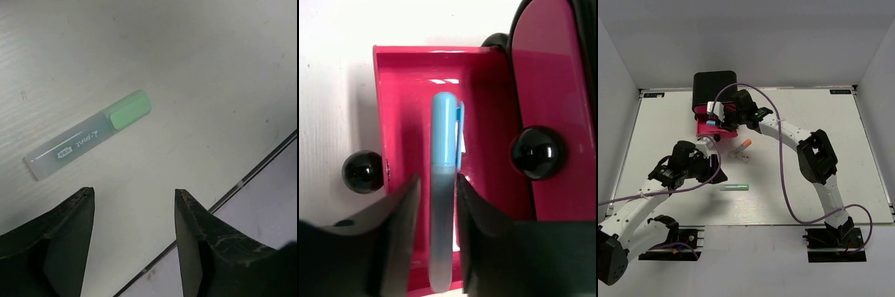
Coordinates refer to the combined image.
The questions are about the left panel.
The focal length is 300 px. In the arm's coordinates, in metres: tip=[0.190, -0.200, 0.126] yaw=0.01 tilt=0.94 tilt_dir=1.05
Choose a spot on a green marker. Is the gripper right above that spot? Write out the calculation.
Green marker: pixel (89, 135)
Where the gripper would land: (60, 169)
Offset right in the image ≈ 0.022 m
Offset up in the image ≈ 0.028 m
Image right, in the arm's axes = (cos(yaw), sin(yaw)) = (cos(0.01), sin(0.01)) = (1.000, 0.010)
Image up, in the arm's axes = (-sin(yaw), cos(yaw)) = (-0.010, 1.000)
Move = offset right × image right + offset up × image up = 0.022 × (1.000, 0.010) + 0.028 × (-0.010, 1.000) = (0.022, 0.028) m
Target = tip + move = (0.190, -0.200) + (0.022, 0.028) = (0.212, -0.172) m
Length of the move = √(0.022² + 0.028²) = 0.036 m
Lined up (within 0.02 m)? 0.036 ≥ 0.02, so no
